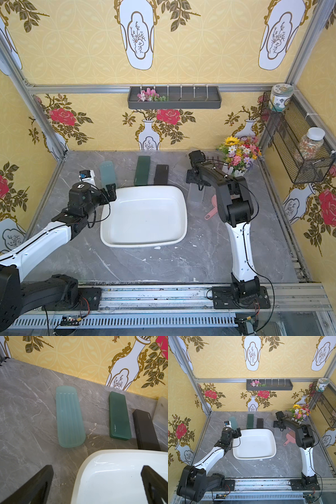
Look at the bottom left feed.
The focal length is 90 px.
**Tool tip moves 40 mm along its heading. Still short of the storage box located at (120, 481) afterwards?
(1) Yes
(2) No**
1

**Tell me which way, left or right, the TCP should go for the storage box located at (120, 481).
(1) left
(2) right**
2

